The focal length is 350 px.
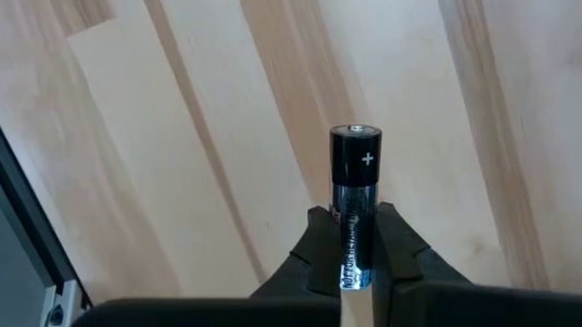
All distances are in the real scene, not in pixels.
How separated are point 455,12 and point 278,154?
0.111 m

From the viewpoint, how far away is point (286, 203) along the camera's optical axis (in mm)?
189

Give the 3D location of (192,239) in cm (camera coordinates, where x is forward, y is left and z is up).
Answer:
(19.5, 5.4, -4.2)

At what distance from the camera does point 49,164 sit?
0.191m

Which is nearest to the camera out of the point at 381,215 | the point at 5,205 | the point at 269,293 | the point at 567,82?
the point at 269,293

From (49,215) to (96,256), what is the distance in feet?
0.110

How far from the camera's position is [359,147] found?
89mm

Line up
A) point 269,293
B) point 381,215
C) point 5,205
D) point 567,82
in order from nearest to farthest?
1. point 269,293
2. point 381,215
3. point 567,82
4. point 5,205

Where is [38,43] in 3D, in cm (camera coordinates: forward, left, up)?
(17.9, 12.6, 5.9)

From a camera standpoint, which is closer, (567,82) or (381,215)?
(381,215)

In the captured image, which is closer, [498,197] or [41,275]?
[498,197]

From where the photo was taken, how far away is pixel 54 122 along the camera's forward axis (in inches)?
7.34

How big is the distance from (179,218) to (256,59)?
0.094 m

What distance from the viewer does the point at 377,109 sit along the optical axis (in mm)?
178

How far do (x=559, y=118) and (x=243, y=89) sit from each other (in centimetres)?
16.1

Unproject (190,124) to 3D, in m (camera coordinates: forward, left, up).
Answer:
(0.183, 0.051, 0.020)

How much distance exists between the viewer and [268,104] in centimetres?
18.0

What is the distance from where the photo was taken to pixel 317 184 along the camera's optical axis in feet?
0.612

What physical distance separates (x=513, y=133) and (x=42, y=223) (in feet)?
0.843

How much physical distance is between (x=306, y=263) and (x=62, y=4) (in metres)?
0.183

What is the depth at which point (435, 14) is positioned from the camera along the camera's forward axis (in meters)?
0.168

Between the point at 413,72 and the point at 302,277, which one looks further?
the point at 413,72

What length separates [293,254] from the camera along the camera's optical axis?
76mm
